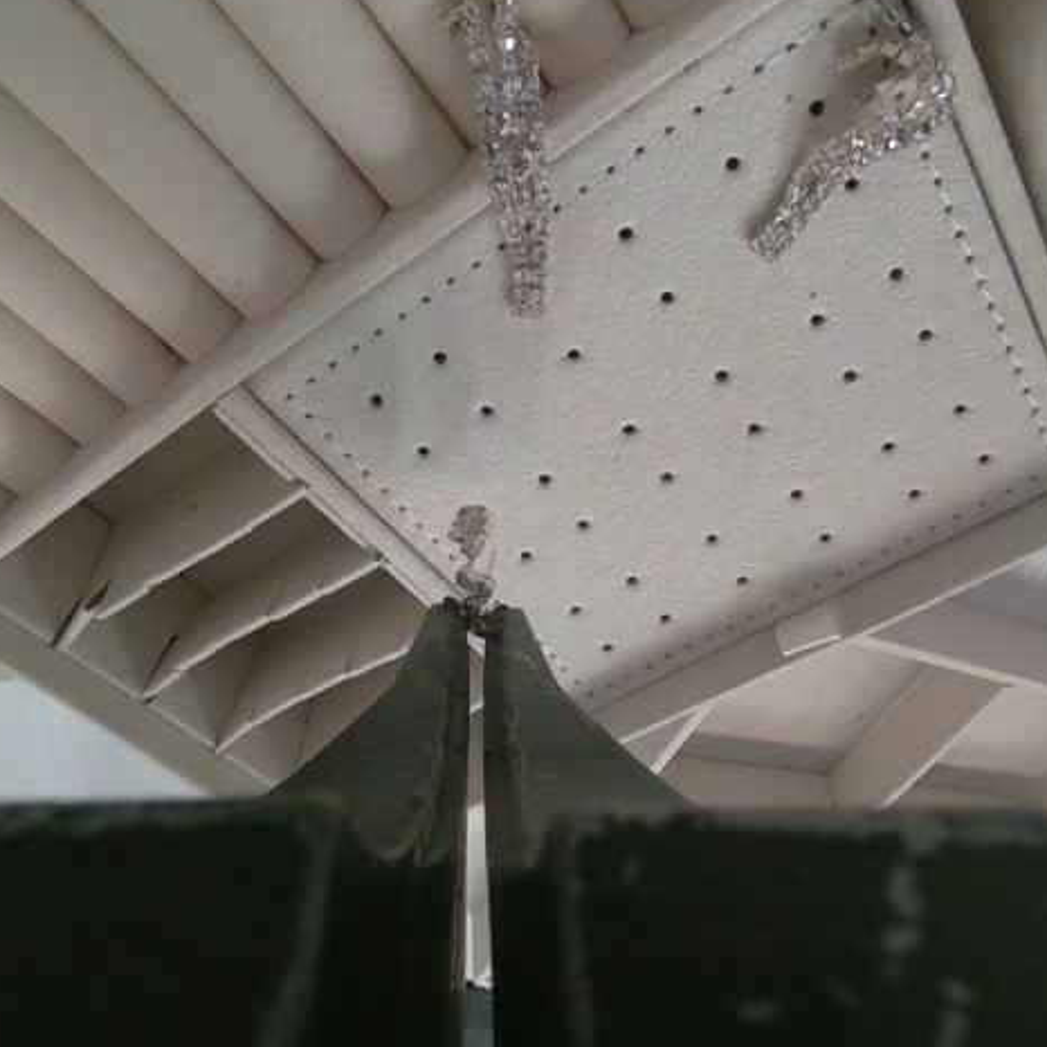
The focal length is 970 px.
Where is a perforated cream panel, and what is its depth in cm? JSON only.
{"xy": [704, 398], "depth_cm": 15.1}
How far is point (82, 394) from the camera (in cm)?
15.3
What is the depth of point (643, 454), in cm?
15.8
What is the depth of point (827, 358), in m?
0.147
